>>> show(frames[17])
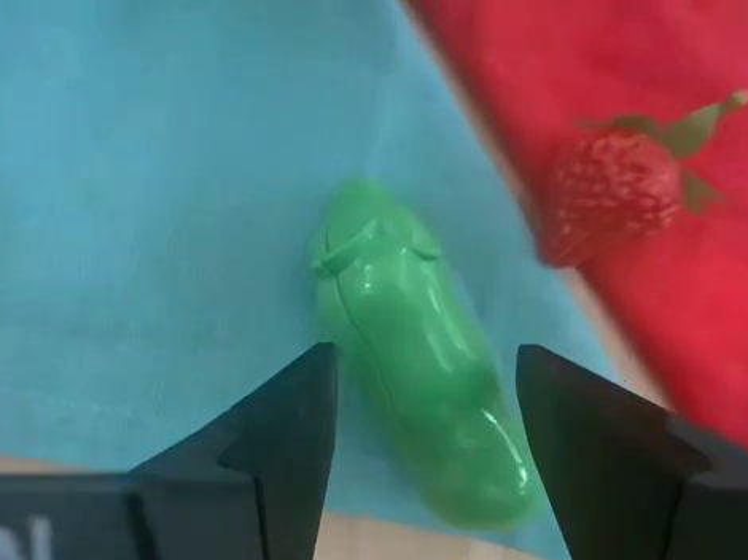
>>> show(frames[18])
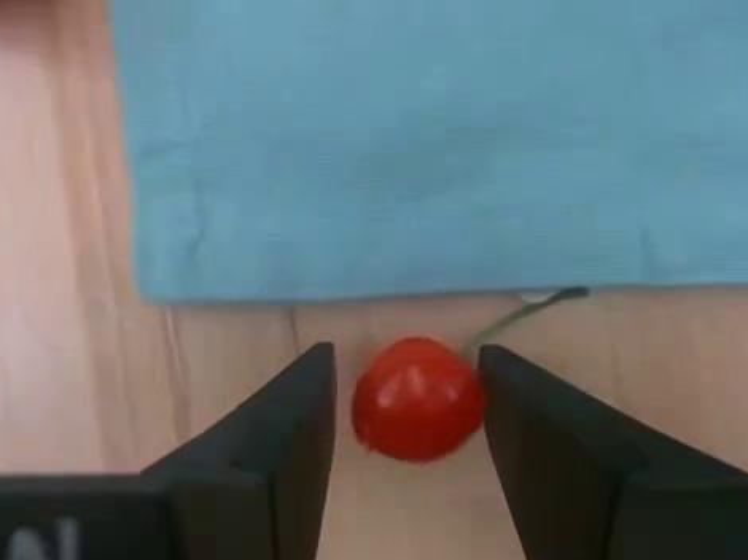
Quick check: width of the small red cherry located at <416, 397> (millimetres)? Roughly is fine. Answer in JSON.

{"value_mm": 24}

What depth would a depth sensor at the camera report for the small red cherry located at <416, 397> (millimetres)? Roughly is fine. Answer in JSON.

{"value_mm": 98}

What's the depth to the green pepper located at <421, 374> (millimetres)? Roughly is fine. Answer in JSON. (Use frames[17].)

{"value_mm": 112}

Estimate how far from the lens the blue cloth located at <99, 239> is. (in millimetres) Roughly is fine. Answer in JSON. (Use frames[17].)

{"value_mm": 120}

